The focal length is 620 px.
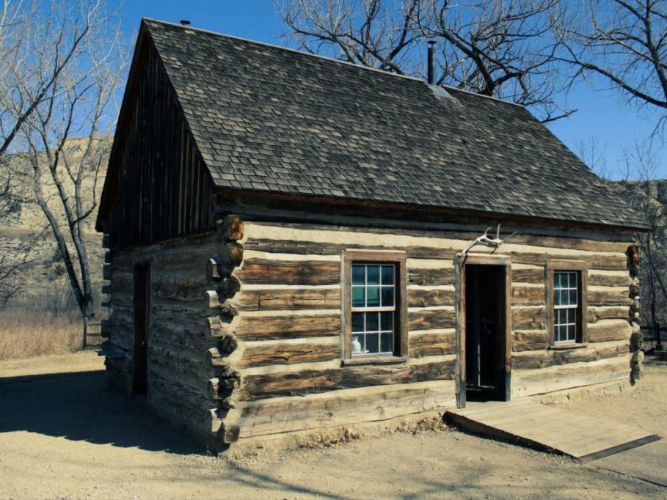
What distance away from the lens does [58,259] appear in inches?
1691

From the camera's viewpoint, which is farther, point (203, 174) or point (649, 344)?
point (649, 344)

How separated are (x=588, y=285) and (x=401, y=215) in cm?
459

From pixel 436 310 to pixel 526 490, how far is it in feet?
10.9

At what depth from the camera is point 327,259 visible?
8.37m

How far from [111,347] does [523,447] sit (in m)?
8.05

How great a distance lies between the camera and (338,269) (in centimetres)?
844

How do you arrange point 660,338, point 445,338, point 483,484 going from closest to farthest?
point 483,484 < point 445,338 < point 660,338

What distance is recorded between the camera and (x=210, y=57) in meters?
10.4

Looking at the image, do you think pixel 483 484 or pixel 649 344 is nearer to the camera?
pixel 483 484

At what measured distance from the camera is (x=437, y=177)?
997 cm

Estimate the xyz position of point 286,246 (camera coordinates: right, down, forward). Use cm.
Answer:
(-61, -4, 807)

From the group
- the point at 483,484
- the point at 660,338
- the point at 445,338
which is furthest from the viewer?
the point at 660,338

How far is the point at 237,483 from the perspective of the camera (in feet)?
21.9

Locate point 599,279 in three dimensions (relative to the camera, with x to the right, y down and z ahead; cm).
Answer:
(504, 56, 1168)

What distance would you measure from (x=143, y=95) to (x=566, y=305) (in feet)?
27.6

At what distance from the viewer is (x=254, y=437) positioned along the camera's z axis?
7625mm

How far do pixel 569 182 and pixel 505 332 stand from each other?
388 centimetres

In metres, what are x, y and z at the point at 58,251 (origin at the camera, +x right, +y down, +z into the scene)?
(-17.38, 0.07, 39.20)

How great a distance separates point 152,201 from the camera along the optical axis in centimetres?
1019

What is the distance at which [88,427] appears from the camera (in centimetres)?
928

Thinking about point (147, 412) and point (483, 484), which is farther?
point (147, 412)

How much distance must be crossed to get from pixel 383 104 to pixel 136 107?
181 inches
